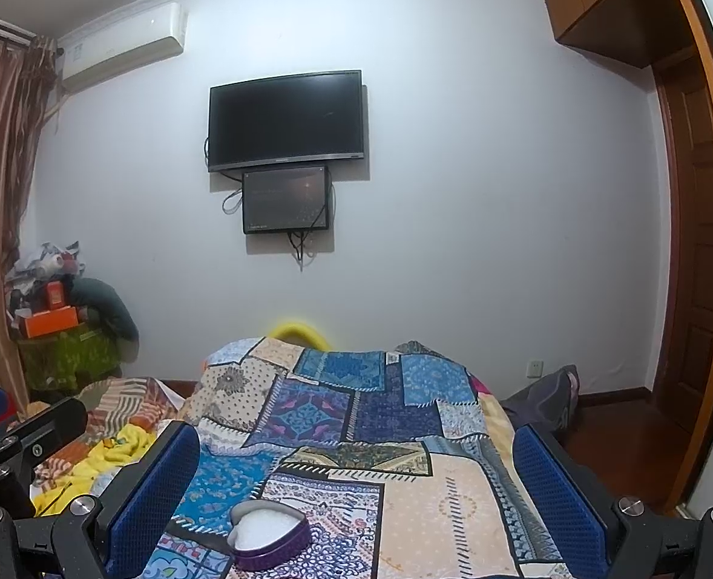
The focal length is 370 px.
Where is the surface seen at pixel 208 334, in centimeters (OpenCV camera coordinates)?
(-75.0, 21.8, 178.3)

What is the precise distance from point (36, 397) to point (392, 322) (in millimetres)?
1941

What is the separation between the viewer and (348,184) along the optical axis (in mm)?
1661

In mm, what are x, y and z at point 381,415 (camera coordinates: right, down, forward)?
(58, 296, 847)

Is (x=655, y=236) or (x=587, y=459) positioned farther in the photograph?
(x=655, y=236)

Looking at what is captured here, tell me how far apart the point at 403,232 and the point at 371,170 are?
320 millimetres

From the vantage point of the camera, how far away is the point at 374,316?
1.746 m

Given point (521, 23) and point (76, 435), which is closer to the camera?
point (76, 435)

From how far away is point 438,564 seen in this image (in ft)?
1.089

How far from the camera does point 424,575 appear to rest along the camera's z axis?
316 millimetres

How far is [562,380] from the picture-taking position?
1522 mm

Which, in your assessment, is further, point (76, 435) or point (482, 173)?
point (482, 173)

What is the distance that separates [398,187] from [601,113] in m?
1.243

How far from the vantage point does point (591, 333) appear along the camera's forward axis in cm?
171.7

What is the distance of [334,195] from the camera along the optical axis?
5.481ft

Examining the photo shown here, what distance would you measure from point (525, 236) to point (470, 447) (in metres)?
1.271

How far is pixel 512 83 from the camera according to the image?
1548mm
